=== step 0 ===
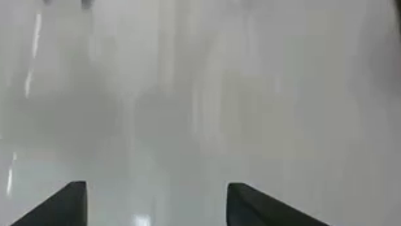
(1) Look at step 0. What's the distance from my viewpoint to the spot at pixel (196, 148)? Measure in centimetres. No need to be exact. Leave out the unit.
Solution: 29
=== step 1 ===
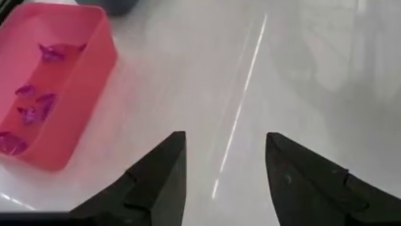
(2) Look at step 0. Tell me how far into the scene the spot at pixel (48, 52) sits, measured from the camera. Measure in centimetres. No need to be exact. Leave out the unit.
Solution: 29
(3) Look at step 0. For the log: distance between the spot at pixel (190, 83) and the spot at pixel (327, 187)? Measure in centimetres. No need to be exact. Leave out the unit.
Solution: 12
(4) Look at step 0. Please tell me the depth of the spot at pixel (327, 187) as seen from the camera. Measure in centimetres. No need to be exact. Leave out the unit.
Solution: 30
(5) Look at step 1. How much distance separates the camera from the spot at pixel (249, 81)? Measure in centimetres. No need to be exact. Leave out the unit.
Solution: 36
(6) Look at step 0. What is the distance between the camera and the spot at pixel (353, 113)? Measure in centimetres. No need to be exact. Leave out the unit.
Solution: 34
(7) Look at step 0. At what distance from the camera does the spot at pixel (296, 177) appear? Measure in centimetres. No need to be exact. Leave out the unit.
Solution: 30
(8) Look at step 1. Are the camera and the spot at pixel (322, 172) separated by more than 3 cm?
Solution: Yes
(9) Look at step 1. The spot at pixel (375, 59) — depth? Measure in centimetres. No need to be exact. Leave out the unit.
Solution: 34
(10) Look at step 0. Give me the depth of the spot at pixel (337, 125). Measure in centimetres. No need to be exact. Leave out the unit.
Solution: 33
